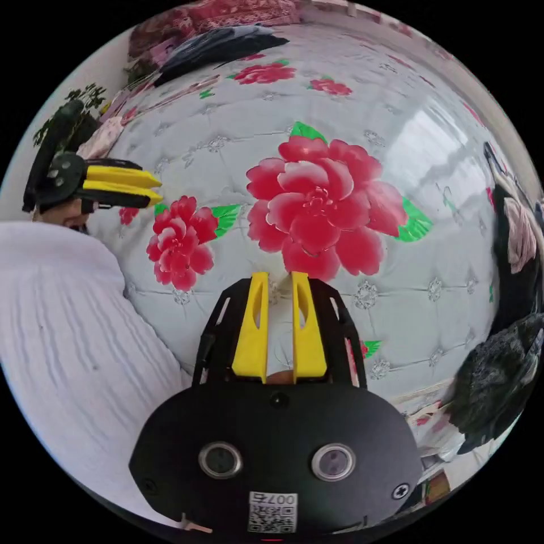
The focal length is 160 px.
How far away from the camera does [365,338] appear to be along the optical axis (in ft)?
0.431

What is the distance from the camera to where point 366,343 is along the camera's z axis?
0.131 meters

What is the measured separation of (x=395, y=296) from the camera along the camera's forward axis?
0.125 meters

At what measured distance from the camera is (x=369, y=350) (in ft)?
0.429
